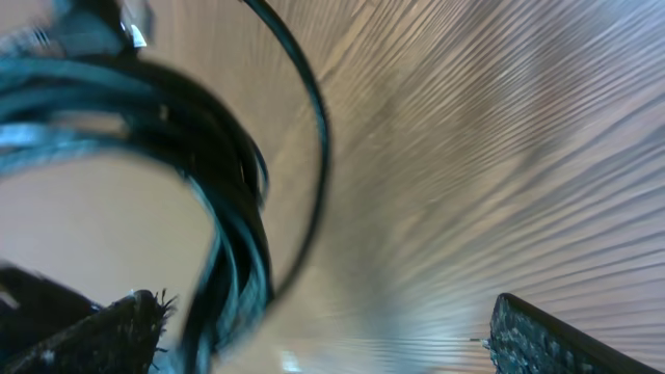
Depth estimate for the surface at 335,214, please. 41.2 cm
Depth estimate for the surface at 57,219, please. 80.2 cm
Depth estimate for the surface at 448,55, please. 22.1 cm
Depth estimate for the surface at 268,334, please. 87.5 cm
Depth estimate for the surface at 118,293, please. 79.0 cm
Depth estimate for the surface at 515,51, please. 18.8 cm
